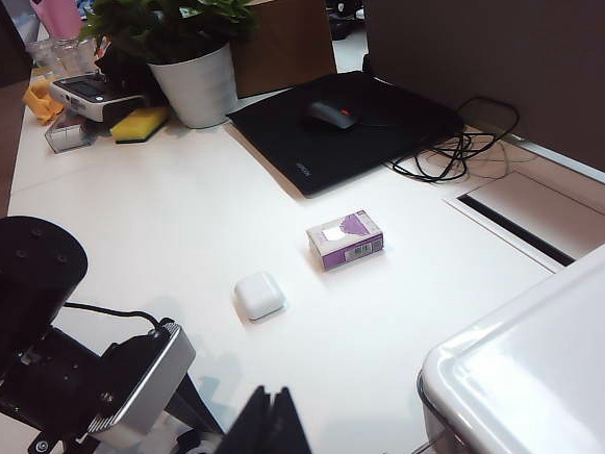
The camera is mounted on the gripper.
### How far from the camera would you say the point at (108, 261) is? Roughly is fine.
The camera is 64 centimetres from the point at (108, 261).

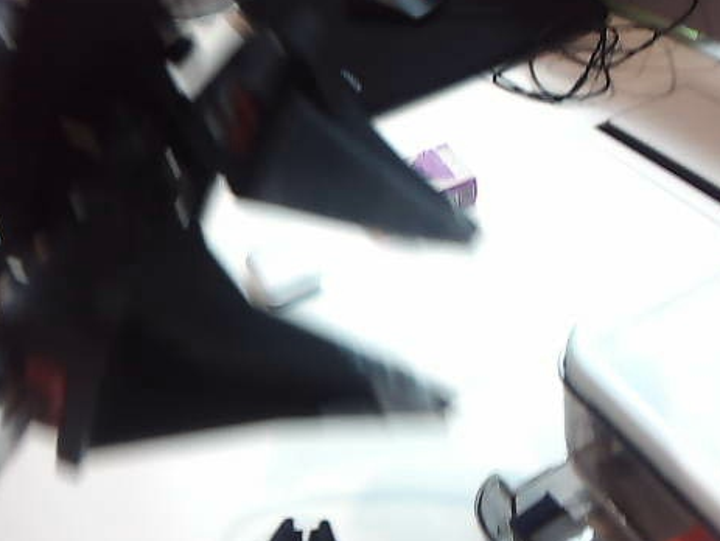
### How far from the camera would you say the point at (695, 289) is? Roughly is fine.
The camera is 21 centimetres from the point at (695, 289).

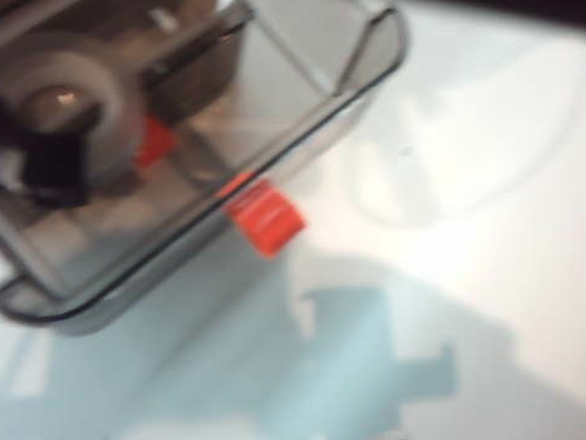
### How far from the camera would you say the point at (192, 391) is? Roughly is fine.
The camera is 22 centimetres from the point at (192, 391).

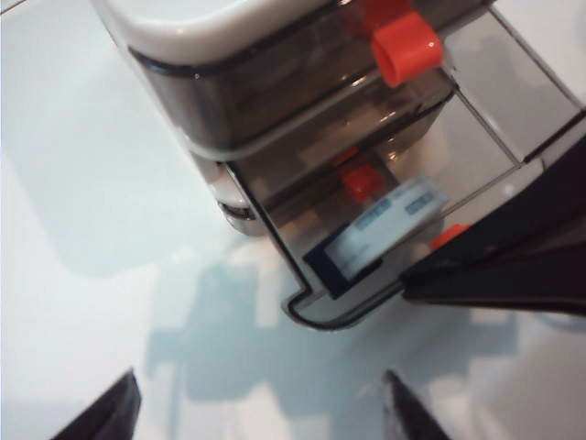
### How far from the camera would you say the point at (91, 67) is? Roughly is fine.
The camera is 26 centimetres from the point at (91, 67).

